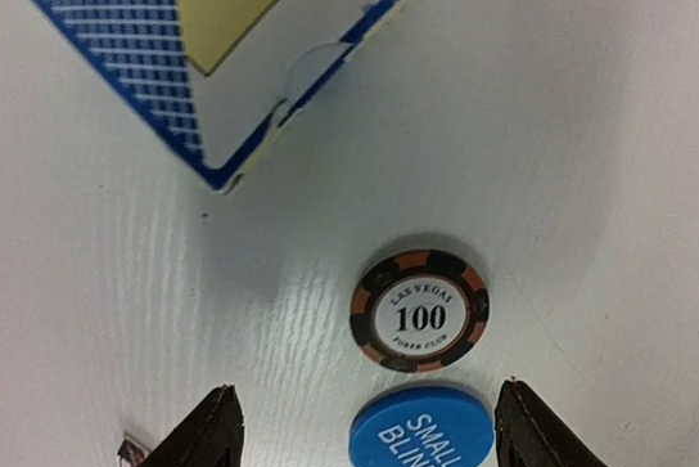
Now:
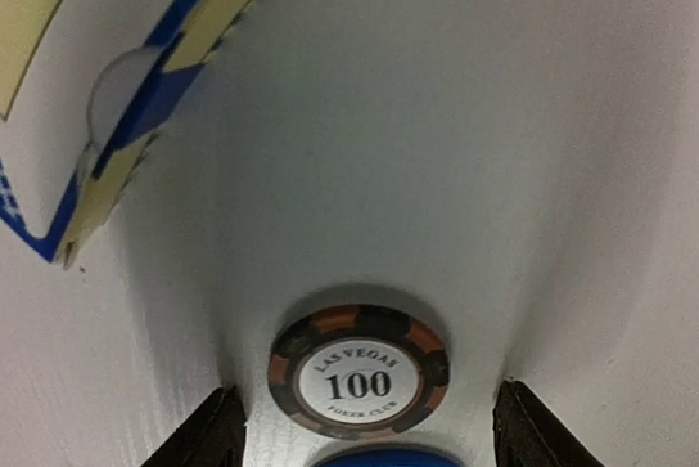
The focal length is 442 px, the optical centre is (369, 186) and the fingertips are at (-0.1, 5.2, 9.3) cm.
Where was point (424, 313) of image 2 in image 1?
[476, 260]
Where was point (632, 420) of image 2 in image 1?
[624, 378]
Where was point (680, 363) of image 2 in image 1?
[663, 329]
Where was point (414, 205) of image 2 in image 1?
[476, 176]
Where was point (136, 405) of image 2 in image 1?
[221, 343]
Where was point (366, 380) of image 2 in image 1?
[427, 313]
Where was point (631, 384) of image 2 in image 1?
[622, 342]
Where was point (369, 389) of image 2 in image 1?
[428, 322]
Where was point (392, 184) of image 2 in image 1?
[463, 160]
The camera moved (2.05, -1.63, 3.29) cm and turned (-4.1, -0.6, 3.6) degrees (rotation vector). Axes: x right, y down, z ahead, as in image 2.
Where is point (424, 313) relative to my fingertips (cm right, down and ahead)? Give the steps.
Same point in image 1: (476, 260)
Lens distortion: small
With the camera's turn undone = (476, 260) rotated by (4.1, 0.6, -3.6) degrees = (483, 221)
Parallax in y = 221 - 313 = -92 px
Pixels from centre = 221 - 186 = 35 px
Depth = (focal length * move down - pixels from centre * move ahead) / parallax = (442 * (-1.63) - 35 * 3.29) / (-92) = (-720.46 - 115.15) / (-92) = -835.61 / (-92) = 9.1 cm
Right of the camera = (x - centre x) * depth / focal length = (424 - 369) * 9.1 / 442 = 1.1 cm
Down from the camera = (y - centre y) * depth / focal length = (313 - 186) * 9.1 / 442 = 2.6 cm
Offset = (right, down, depth) - fingertips = (1.1, 2.6, 9.1) - (-0.1, 5.2, 9.3) = (1.2, -2.6, -0.2) cm
Would the fingertips close on that exact spot? no
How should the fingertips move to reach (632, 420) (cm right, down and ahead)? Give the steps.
Same point in image 1: (624, 378)
Lens distortion: too large to triangulate
Estimated depth: about 10.6 cm
Right of the camera: about 8.1 cm
Down from the camera: about 7.2 cm
Offset = (right, down, depth) - fingertips = (8.1, 7.2, 10.6) - (-0.1, 5.2, 9.3) = (8.2, 2.0, 1.3) cm
Would the fingertips close on that exact spot? no
